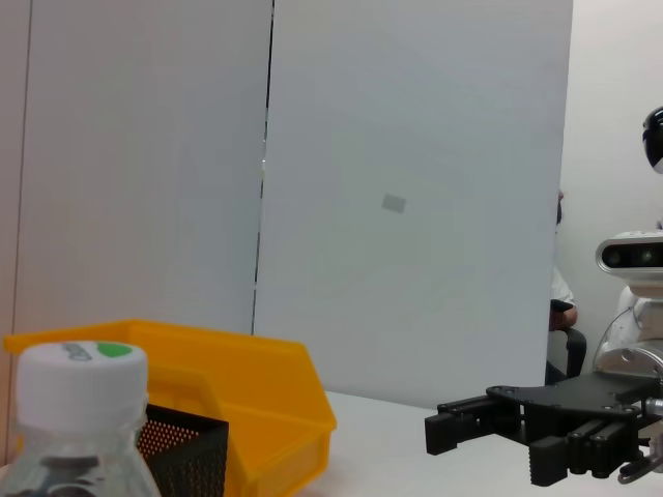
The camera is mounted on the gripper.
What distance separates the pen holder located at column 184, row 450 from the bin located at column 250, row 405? Approx. 23.7 centimetres.
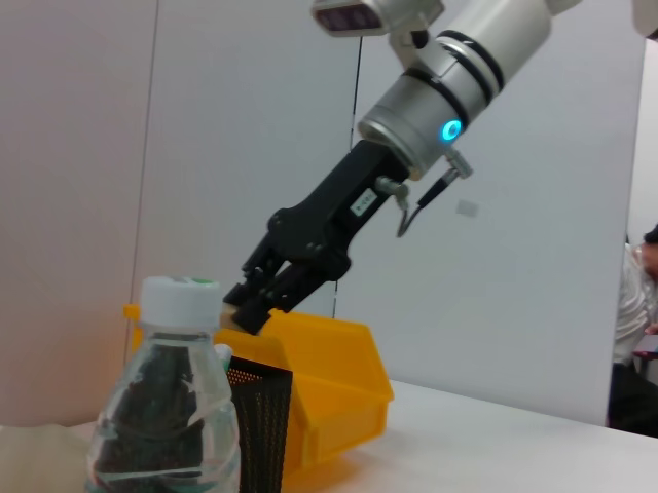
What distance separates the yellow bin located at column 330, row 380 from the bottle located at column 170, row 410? Approx. 38.6 centimetres.
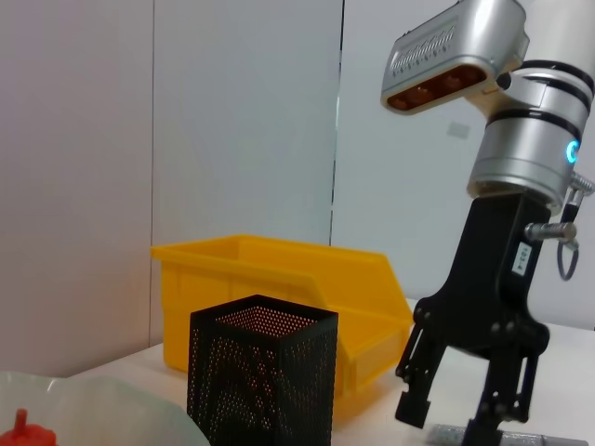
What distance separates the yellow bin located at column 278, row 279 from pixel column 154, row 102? Approx. 26.3 centimetres.
